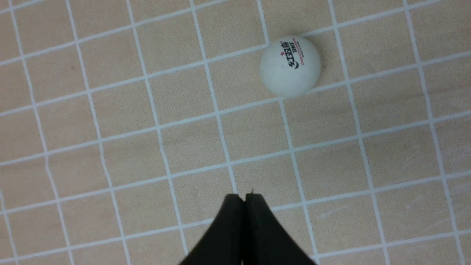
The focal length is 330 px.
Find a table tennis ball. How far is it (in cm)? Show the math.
Location: (290, 63)
Opposite edges: (259, 66), (321, 66)
Apparent size = 321 - 259 = 62 px
Real size: about 3.8 cm
Distance = focal length * real size / apparent size = 330 * 3.8 / 62 = 20.2 cm
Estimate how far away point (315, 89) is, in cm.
23.6
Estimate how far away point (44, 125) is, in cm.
26.4
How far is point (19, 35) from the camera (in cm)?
26.4
